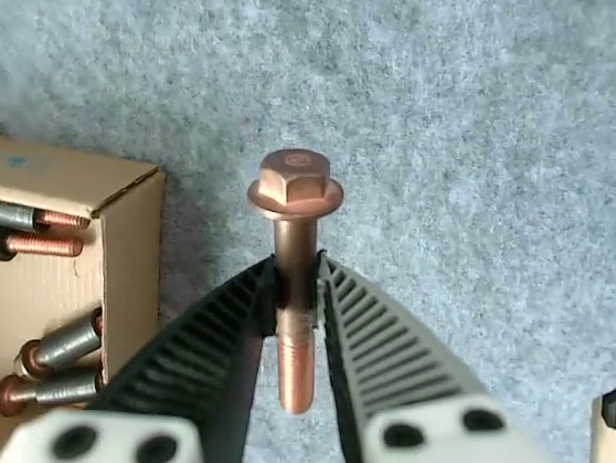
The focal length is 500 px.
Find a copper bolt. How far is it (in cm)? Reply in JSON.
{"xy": [19, 242], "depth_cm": 22.4}
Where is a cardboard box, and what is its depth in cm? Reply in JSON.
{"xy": [14, 302], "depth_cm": 24.9}
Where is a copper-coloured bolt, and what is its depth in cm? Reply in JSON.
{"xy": [45, 219], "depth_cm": 21.5}
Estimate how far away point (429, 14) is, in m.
0.18
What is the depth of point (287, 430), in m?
0.26
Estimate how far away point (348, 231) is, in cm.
21.6
